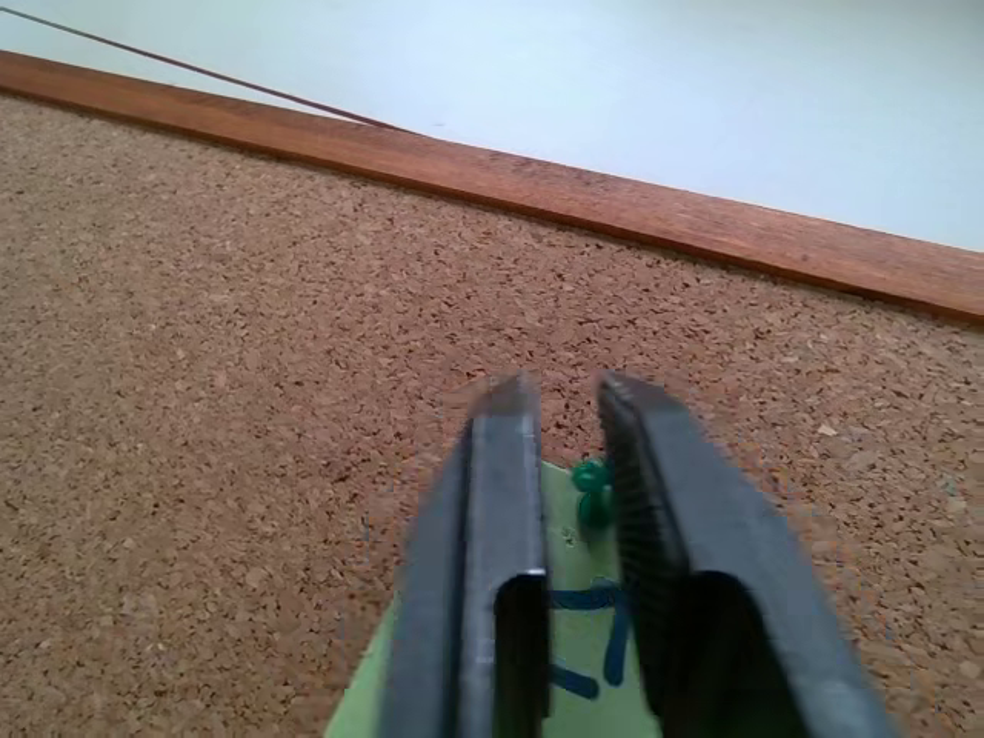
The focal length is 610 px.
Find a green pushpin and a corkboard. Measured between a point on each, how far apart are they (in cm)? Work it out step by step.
Green pushpin: pixel (589, 477), depth ≈ 10.4 cm
Corkboard: pixel (248, 342), depth ≈ 13.3 cm
Offset in the image plane ≈ 7.4 cm
Depth offset = 13.3 - 10.4 = 2.9 cm
Total distance = sqrt(offset in the image plane^2 + depth offset^2) = sqrt(7.4^2 + 2.9^2) = 7.9 cm
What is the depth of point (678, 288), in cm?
13.1
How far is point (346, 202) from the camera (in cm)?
15.6
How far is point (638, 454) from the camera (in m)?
0.074
